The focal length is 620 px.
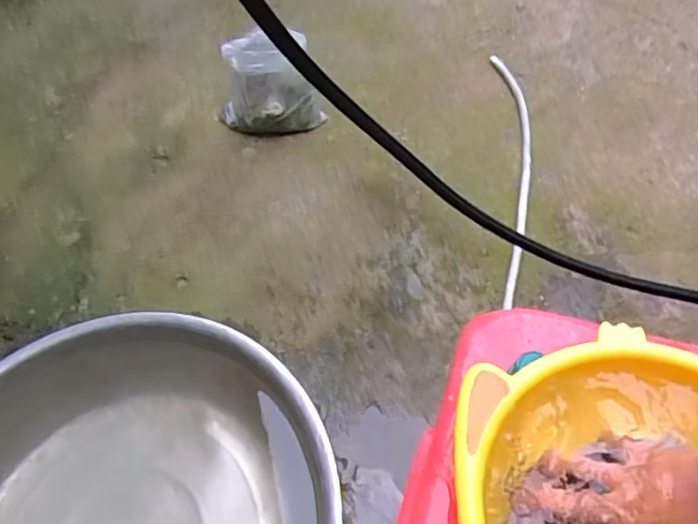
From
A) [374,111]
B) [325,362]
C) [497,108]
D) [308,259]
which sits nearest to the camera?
[325,362]

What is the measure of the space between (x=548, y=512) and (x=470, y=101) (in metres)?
1.22

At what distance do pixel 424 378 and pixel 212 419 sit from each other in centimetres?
37.1

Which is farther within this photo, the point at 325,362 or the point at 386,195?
the point at 386,195

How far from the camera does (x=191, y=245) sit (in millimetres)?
1321

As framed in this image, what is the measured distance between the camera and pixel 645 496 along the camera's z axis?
0.43m

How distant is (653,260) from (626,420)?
2.814 ft

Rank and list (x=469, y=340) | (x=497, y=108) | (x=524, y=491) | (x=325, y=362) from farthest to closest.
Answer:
(x=497, y=108), (x=325, y=362), (x=469, y=340), (x=524, y=491)

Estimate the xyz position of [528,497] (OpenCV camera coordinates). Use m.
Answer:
(0.129, 0.170, 0.445)

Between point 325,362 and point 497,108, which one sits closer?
point 325,362

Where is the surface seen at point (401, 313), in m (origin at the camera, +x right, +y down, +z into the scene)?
(0.101, 0.098, 1.171)

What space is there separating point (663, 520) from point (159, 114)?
4.599 ft

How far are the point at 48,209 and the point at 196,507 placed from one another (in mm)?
772

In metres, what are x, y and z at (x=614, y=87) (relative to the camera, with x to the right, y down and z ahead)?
(0.630, -0.414, 1.440)

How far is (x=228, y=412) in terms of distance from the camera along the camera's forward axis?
1027mm

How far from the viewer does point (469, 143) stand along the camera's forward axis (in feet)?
5.26

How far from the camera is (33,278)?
4.261 feet

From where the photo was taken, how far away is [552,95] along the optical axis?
1.46 m

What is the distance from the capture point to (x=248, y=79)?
1.33 meters

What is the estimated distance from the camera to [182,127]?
4.913ft

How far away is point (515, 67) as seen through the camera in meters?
1.55

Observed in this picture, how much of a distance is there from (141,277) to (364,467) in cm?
59.3

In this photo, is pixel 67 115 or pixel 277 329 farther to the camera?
pixel 67 115
